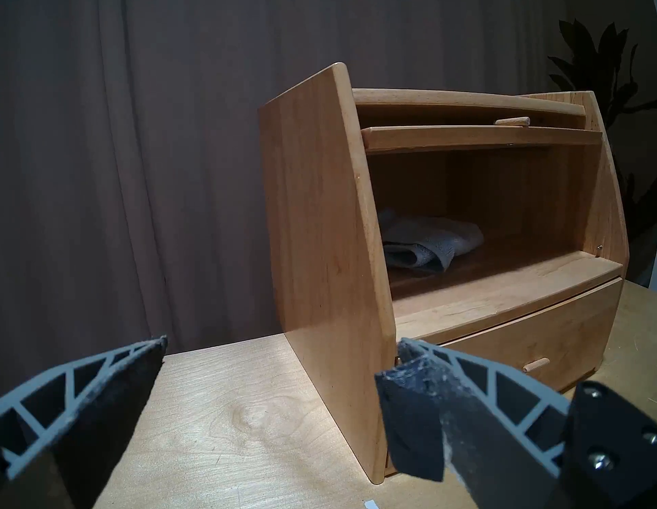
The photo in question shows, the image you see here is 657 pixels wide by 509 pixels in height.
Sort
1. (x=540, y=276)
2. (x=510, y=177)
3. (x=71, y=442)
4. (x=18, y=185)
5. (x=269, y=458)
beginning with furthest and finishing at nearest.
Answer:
1. (x=18, y=185)
2. (x=510, y=177)
3. (x=540, y=276)
4. (x=269, y=458)
5. (x=71, y=442)

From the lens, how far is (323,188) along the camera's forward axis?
1.071ft

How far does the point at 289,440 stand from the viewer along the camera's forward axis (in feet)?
1.24

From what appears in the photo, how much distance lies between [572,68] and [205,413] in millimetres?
1731

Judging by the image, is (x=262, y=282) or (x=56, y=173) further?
(x=262, y=282)

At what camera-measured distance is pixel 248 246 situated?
1073 millimetres

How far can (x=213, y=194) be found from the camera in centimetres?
99.6

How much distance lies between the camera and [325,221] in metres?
0.34

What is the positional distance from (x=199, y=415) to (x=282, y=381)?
0.13m

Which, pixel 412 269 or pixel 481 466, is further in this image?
pixel 412 269

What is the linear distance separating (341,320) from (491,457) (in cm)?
26.8

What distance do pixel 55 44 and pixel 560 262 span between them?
124.3cm

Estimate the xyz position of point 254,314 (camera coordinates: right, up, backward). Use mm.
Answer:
(-255, -212, -1144)

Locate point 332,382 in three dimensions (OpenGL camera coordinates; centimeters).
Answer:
(0.8, -15.1, -38.8)

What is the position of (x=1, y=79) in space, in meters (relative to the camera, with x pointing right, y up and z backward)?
(-0.904, 0.500, -0.674)

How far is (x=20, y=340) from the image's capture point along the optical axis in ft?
2.84

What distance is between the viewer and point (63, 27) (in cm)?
70.8

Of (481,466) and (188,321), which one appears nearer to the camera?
(481,466)

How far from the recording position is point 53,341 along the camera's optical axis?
35.69 inches

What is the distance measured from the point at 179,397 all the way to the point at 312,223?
31.6cm

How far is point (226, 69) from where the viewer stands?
0.92 m

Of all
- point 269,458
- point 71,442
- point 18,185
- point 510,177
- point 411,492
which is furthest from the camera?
point 18,185

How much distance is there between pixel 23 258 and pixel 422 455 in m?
1.19
